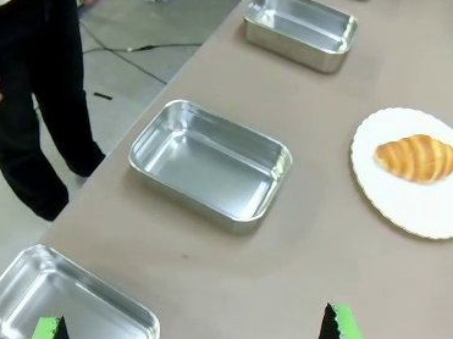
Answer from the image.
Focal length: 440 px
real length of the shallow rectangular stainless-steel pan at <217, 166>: 7.3 in
